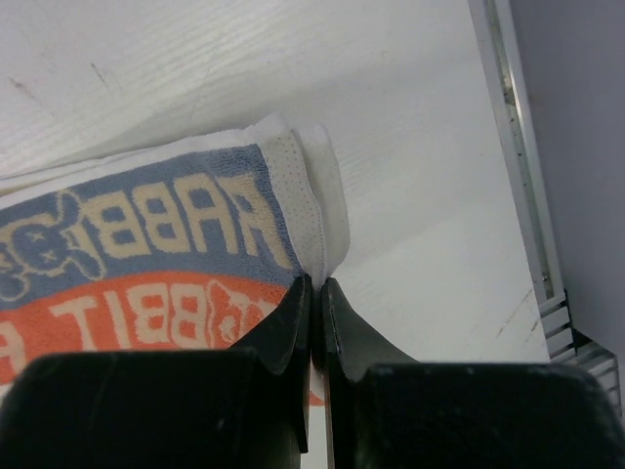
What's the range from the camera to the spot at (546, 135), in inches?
11.9 in
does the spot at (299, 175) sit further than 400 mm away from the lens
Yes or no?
no
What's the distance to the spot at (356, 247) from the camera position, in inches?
11.3 in
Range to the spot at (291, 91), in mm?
238 mm
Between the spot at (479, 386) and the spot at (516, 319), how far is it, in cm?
36.1 cm
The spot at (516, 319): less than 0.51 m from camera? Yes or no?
yes
